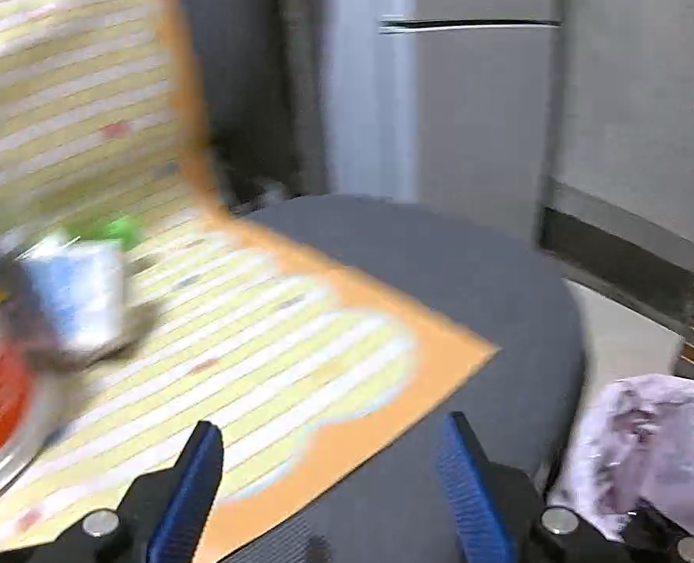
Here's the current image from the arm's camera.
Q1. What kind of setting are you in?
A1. Indoors, in a room

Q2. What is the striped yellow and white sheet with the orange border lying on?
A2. A dark chair seat

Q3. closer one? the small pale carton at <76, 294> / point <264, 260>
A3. small pale carton at <76, 294>

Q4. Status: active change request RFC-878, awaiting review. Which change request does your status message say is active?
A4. The active change request is RFC-878.

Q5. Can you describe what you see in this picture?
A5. My two gripper fingers are over a dark chair draped with a striped, orange-edged cloth or mat holding a few blurry items, with a fridge-like cabinet and a lined bin beyond.

